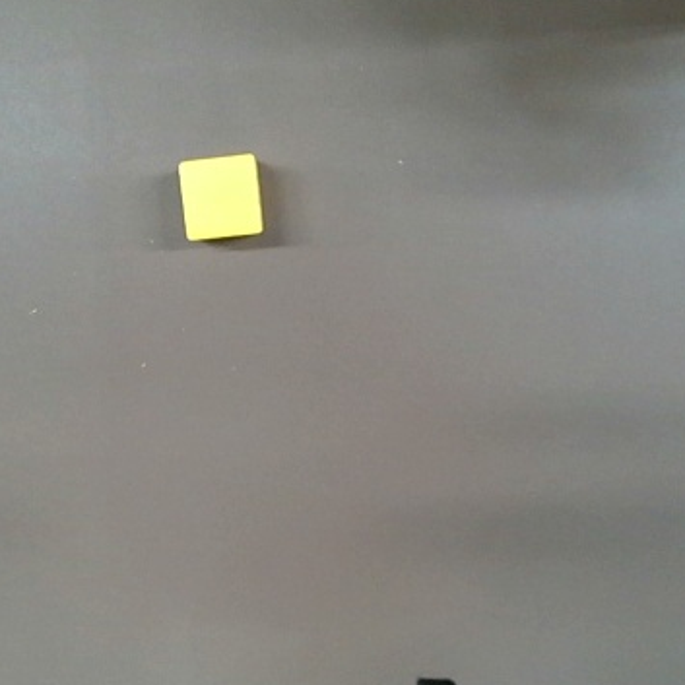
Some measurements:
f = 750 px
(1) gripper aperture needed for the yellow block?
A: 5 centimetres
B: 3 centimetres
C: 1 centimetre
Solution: A
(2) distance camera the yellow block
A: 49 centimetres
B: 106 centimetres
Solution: A
